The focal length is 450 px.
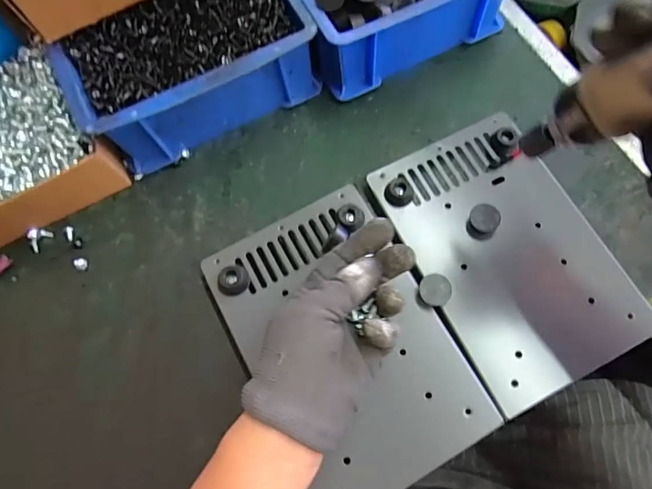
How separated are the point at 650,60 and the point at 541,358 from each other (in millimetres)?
233

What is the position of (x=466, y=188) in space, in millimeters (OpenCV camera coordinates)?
(125, -50, 390)

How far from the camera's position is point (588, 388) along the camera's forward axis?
1.615 feet

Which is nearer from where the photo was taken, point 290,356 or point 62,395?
point 290,356

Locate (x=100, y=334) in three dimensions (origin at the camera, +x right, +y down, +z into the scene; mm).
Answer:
(-187, 75, 394)

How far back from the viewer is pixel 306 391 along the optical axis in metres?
0.255

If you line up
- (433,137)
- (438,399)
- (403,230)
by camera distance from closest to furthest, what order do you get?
(438,399)
(403,230)
(433,137)

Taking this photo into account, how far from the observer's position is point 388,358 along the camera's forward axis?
351 mm

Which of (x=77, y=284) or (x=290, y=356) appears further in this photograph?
(x=77, y=284)

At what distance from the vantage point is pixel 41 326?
1.309 feet

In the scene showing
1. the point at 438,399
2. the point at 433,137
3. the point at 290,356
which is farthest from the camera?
the point at 433,137

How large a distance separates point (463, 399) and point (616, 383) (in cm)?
27.4

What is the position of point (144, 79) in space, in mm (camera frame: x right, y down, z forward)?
(-152, -140, 391)

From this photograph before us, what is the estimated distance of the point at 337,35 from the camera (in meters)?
0.367

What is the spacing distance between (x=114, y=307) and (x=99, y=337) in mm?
27

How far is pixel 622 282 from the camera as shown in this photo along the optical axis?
0.346 metres

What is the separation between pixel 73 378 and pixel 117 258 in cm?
10.3

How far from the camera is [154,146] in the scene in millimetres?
410

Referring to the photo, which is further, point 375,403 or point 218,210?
point 218,210

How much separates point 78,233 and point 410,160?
30.7 cm

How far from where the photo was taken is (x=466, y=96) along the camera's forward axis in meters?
0.436

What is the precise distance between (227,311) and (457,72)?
324 mm

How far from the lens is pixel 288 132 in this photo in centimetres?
44.1
